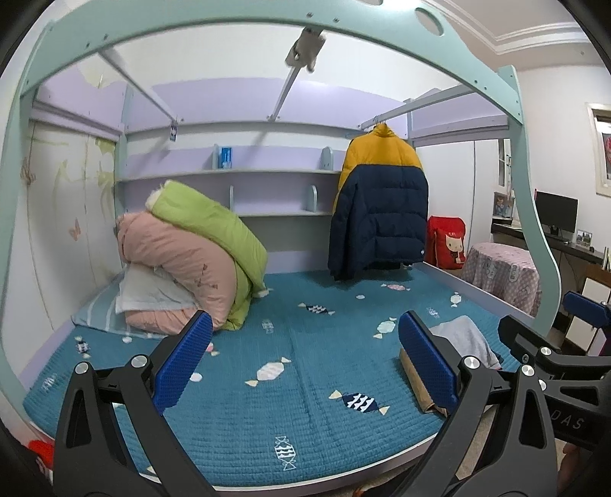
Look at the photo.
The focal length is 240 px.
(1) Work out whether the bed at pixel [267, 420] or point [265, 233] is the more distant one. Reply in plain English.
Solution: Between the bed at pixel [267, 420] and point [265, 233], the more distant from the lens is point [265, 233].
(2) From this vantage point, how far off is the grey garment at pixel [463, 338]? In cm, please. Reply in plain English.
Solution: The grey garment at pixel [463, 338] appears at a camera distance of 54.6 cm.
(3) From the camera, how far is point [310, 268]? In cm, please. Reply in plain English.
Solution: The camera is separated from point [310, 268] by 148.9 cm.
(4) How far back from the lens is point [326, 271]? In cm, please. Reply in plain English.
Solution: Point [326, 271] lies at roughly 147.1 cm from the camera.
(5) What is the depth value of point [370, 247]? In cm, please. Reply in plain English.
Solution: From the lens, point [370, 247] is about 119.2 cm away.
(6) For my depth test, please say which of point [395, 169] and point [455, 252] is the farther object. Reply in plain English.
Solution: Depth comparison of point [395, 169] and point [455, 252]: the farther is point [455, 252].
